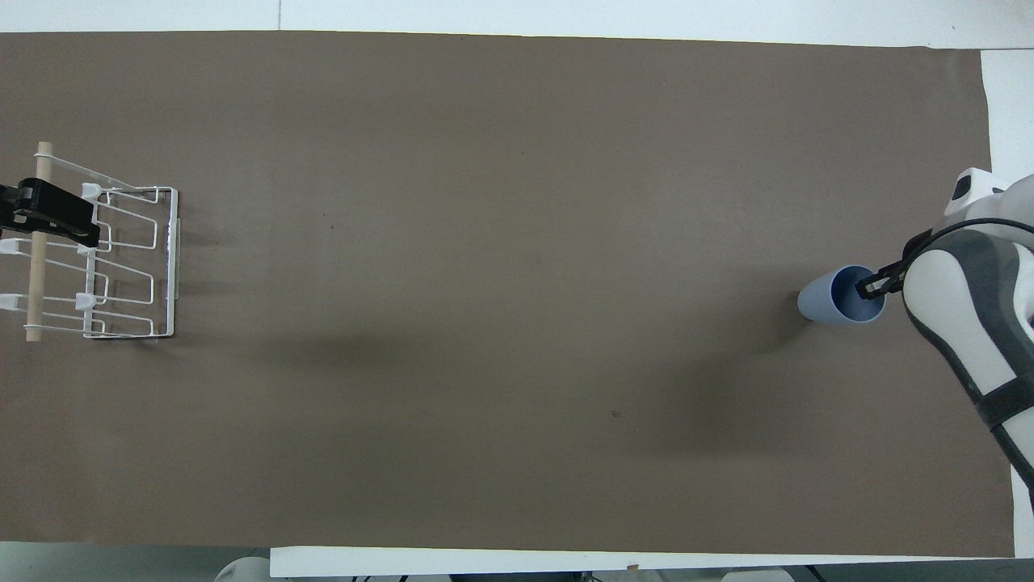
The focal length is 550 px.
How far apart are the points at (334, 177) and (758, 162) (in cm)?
67.5
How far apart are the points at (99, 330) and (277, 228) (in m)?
0.311
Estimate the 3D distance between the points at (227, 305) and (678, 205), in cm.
71.7
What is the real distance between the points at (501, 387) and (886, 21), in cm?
85.7
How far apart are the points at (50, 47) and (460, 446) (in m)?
0.917
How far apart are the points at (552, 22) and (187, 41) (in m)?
0.588
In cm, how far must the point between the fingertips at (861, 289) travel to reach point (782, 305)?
10.8
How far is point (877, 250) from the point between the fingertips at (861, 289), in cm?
12.2
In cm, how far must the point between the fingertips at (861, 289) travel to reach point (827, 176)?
20.3
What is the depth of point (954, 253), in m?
0.458
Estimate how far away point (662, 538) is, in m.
0.816
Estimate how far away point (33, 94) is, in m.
0.883
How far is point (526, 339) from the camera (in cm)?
84.6
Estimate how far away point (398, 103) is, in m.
0.879
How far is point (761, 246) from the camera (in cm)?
85.6
